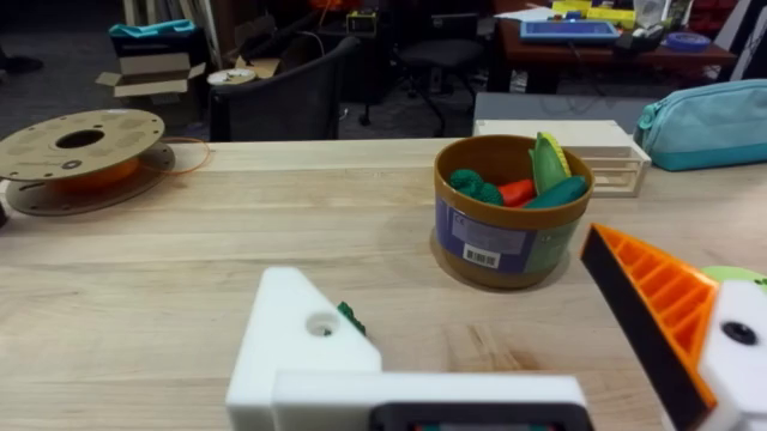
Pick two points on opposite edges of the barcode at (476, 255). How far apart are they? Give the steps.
True size ≈ 3.2 cm
Opposite edges: (462, 251), (499, 262)
Size in the image = sqrt((499 - 462)^2 + (262 - 251)^2) = 39 px
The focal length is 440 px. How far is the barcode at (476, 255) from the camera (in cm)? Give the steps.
Depth = focal length * true size / size in the image = 440 * 3.2 / 39 = 36.1 cm
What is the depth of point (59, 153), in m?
0.521
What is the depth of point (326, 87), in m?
1.098
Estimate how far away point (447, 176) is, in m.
0.428
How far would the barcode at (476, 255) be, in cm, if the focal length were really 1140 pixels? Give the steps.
Depth = focal length * true size / size in the image = 1140 * 3.2 / 39 = 93.5 cm
